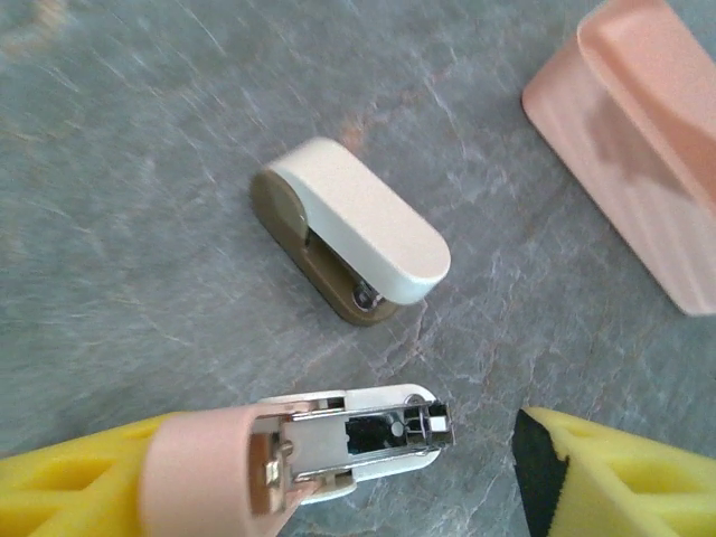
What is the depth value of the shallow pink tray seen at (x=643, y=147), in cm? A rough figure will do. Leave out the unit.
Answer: 21
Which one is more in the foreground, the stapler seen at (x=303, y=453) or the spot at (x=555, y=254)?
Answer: stapler seen at (x=303, y=453)
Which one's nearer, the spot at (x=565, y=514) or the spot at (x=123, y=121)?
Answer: spot at (x=565, y=514)
